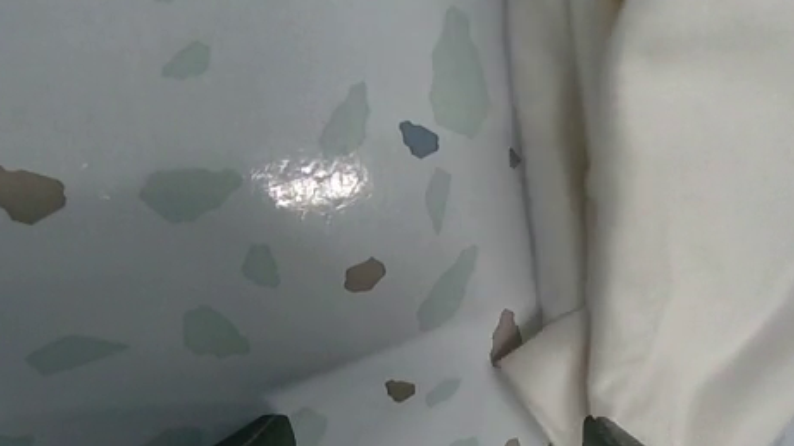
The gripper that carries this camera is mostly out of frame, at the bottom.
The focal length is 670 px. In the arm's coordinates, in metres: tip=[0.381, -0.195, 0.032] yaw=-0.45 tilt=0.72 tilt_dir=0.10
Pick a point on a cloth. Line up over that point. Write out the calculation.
Cloth: at (684, 329)
Going straight down, the gripper lands at: (380, 381)
Offset right in the image ≈ 0.092 m
Offset up in the image ≈ -0.007 m, after correcting for the viewing angle (in raw pixels, the point is above the landing spot)
Image right, in the arm's axes = (cos(yaw), sin(yaw)) = (cos(-0.45), sin(-0.45)) = (0.900, -0.435)
Image up, in the arm's axes = (-sin(yaw), cos(yaw)) = (0.435, 0.900)
Move = offset right × image right + offset up × image up = 0.092 × (0.900, -0.435) + (-0.007) × (0.435, 0.900) = (0.080, -0.046) m
New position = tip + move = (0.381, -0.195) + (0.080, -0.046) = (0.461, -0.241) m
Length of the move = √(0.080² + (-0.046)²) = 0.092 m
Lined up to begin with (within 0.02 m)? 0.092 ≥ 0.02, so no
